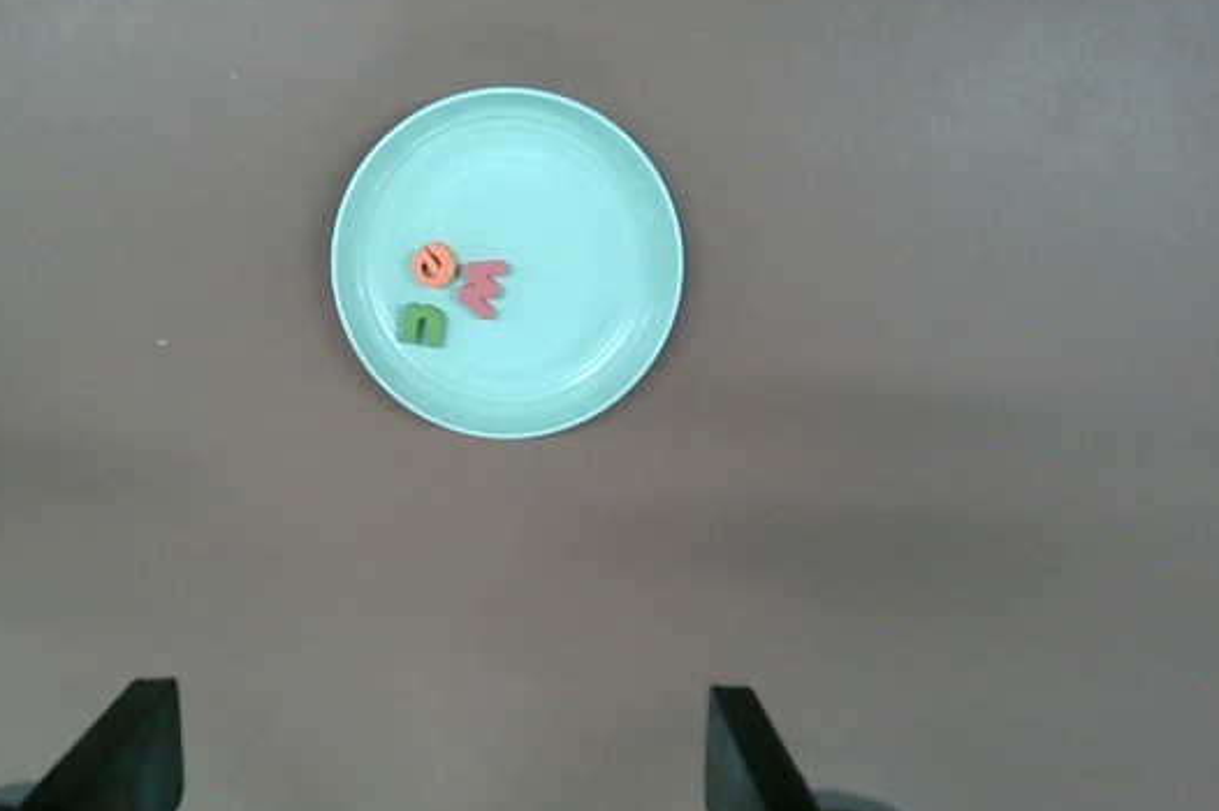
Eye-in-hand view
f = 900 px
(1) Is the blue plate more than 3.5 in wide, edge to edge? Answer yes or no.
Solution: yes
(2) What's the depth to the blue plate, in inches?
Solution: Approximately 20 in.
